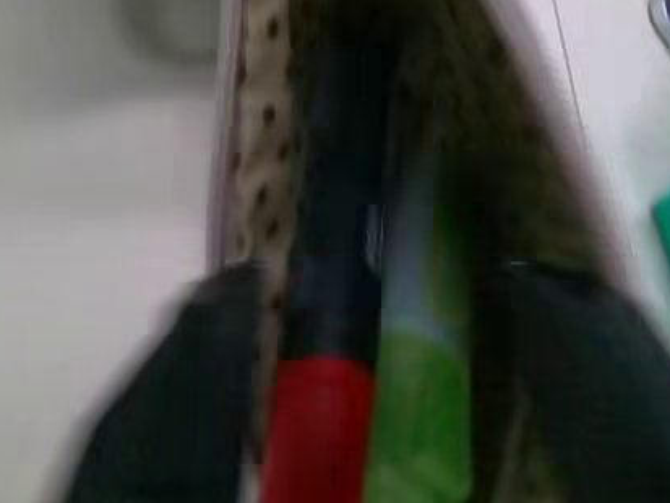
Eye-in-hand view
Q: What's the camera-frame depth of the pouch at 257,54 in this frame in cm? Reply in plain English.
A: Roughly 12.7 cm.
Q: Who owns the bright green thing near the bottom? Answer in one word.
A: Unknown
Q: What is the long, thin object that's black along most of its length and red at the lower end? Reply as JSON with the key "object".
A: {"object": "marker"}
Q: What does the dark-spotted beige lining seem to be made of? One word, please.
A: Fabric
